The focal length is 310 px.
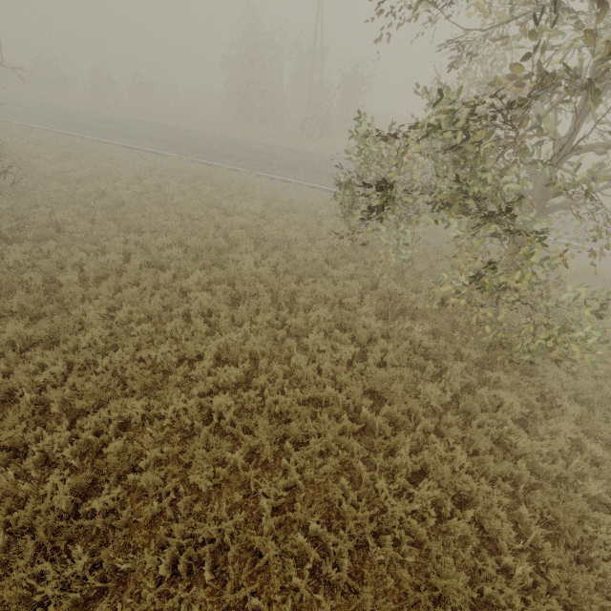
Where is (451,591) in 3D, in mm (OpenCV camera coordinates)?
(1921, 3773, 4031)

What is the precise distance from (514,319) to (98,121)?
30715 mm

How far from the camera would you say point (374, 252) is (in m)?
11.5

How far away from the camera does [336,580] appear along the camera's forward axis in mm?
4301

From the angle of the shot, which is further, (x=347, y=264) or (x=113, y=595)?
(x=347, y=264)

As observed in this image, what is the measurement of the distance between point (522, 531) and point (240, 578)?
176 inches

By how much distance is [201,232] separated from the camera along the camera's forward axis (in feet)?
35.4

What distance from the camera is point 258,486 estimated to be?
5.16 metres

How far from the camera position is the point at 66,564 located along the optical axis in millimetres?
4059

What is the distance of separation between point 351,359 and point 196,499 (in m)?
4.29

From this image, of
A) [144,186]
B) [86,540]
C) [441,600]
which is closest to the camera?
[441,600]

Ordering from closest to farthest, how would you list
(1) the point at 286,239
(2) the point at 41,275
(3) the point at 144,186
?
(2) the point at 41,275
(1) the point at 286,239
(3) the point at 144,186

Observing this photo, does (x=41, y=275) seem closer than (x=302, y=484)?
No

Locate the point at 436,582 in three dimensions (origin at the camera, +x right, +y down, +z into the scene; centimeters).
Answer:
(180, 381, 420)

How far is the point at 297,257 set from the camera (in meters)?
10.0

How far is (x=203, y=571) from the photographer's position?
4270 millimetres

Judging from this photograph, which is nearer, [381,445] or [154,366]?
[381,445]

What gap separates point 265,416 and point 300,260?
19.0 ft

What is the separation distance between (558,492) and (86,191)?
18138 mm

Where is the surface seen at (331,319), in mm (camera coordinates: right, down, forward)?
(710, 375, 8266)

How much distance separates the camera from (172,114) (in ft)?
95.6

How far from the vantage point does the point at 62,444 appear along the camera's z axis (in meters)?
5.18

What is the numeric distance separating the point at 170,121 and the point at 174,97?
55.8 feet
